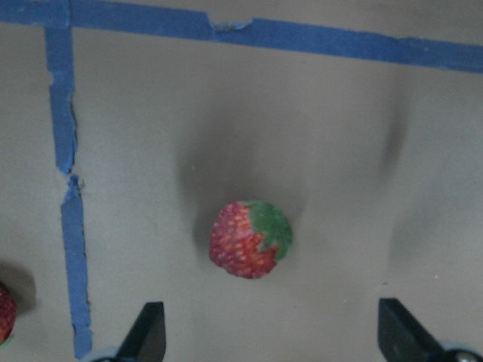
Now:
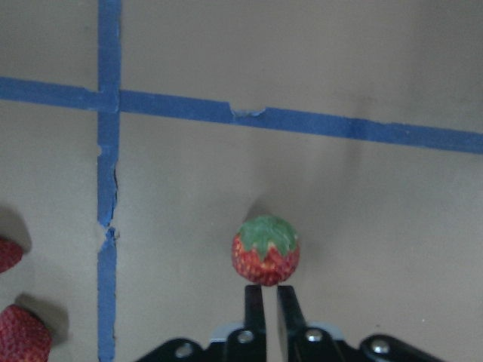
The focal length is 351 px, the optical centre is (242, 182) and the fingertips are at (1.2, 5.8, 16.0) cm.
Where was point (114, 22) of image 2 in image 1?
out of view
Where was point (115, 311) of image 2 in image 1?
[87, 273]
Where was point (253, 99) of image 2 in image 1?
[236, 7]
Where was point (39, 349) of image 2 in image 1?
[1, 317]
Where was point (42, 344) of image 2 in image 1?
[4, 311]
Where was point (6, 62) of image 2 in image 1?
out of view
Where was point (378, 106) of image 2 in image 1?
[391, 15]
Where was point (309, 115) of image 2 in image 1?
[307, 28]
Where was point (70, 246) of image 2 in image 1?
[27, 198]
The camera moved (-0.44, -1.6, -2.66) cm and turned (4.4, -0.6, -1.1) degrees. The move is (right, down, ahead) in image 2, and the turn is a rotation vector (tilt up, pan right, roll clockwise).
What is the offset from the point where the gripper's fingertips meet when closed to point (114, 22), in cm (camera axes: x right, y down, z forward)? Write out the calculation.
Same point in image 1: out of view, so can't triangulate
Estimated depth ≈ 14.6 cm
Right of the camera = (x − centre x) × depth ÷ focal length = (114 − 242) × 14.6 ÷ 351 = -5.3 cm
Down from the camera = (y − centre y) × depth ÷ focal length = (22 − 182) × 14.6 ÷ 351 = -6.7 cm
Offset = (right, down, depth) − fingertips = (-5.3, -6.7, 14.6) − (1.2, 5.8, 16.0) = (-6.5, -12.5, -1.4) cm
If I closed now, would that point be between the fingertips? no
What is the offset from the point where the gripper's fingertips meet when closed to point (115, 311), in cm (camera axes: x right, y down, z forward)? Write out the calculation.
Same point in image 1: (87, 273)
Lens distortion: small
With the camera's turn undone = (87, 273) rotated by (-4.4, 0.6, 1.1) degrees = (86, 299)
Disparity in x = 86 − 115 = -29 px
Pixels from centre = 86 − 242 = -156 px
Depth = (focal length × move right − pixels from centre × move ahead) ÷ disparity = (351 × (-0.44) − (-156) × (-2.66)) ÷ (-29) = (-154.44 − 414.96) ÷ (-29) = -569.4 ÷ (-29) = 19.6 cm
Right of the camera = (x − centre x) × depth ÷ focal length = (115 − 242) × 19.6 ÷ 351 = -7.1 cm
Down from the camera = (y − centre y) × depth ÷ focal length = (311 − 182) × 19.6 ÷ 351 = 7.2 cm
Offset = (right, down, depth) − fingertips = (-7.1, 7.2, 19.6) − (1.2, 5.8, 16.0) = (-8.3, 1.4, 3.6) cm
If I closed now, would that point be between the fingertips? no
